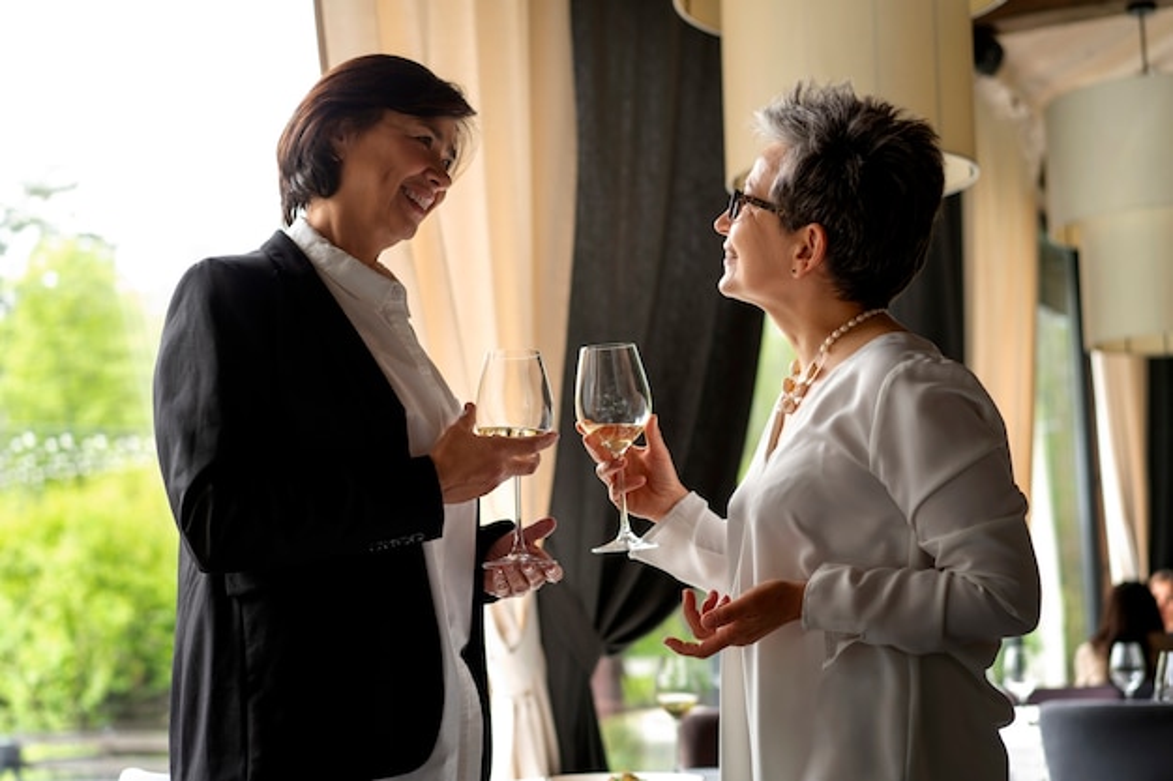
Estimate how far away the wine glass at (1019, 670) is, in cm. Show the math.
Edge pixels: (1008, 639), (1025, 703)
Real size: about 24.0 cm
Size in pixels = sqrt((1025 - 1008)^2 + (703 - 639)^2) = 66 px
Focal length: about 1460 px
Depth = focal length * real size / size in pixels = 1460 * 24.0 / 66 = 530.9 cm
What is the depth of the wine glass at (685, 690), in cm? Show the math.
Edge pixels: (675, 654), (675, 720)
Real size: about 16.7 cm
Size in pixels = 720 - 654 = 66 px
Depth = focal length * real size / size in pixels = 1460 * 16.7 / 66 = 369.4 cm
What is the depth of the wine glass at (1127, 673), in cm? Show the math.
Edge pixels: (1127, 641), (1127, 699)
Real size: about 20.0 cm
Size in pixels = 699 - 641 = 58 px
Depth = focal length * real size / size in pixels = 1460 * 20.0 / 58 = 503.4 cm
